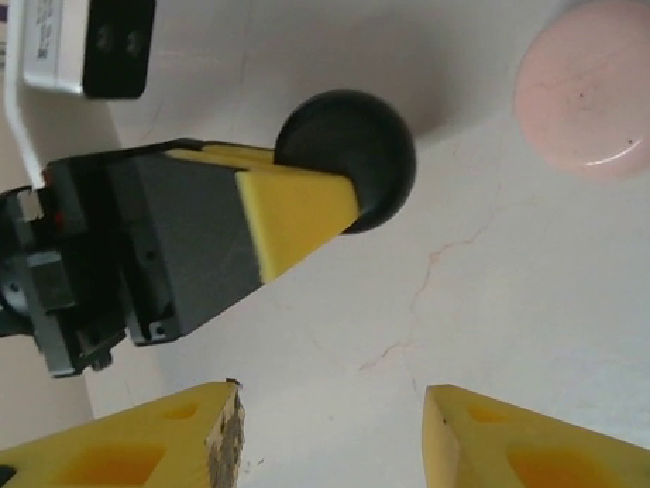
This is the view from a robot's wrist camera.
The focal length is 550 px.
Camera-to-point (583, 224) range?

Roughly 17.7 cm.

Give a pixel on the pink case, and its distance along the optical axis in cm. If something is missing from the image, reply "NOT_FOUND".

(609, 85), 14.1 cm

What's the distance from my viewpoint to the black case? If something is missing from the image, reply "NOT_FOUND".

It's roughly 17.8 cm from the lens.

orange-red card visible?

No.

